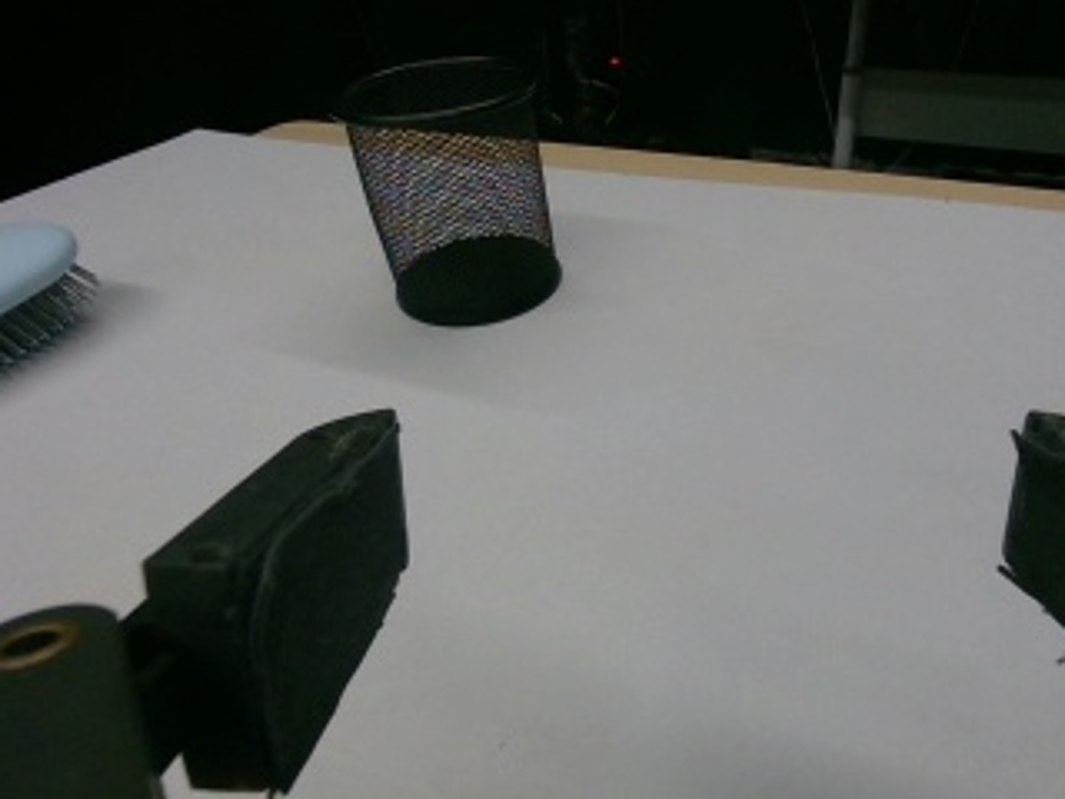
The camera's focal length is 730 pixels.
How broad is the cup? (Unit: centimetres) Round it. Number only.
8
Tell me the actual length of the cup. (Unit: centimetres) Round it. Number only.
12
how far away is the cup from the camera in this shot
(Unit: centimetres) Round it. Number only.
28
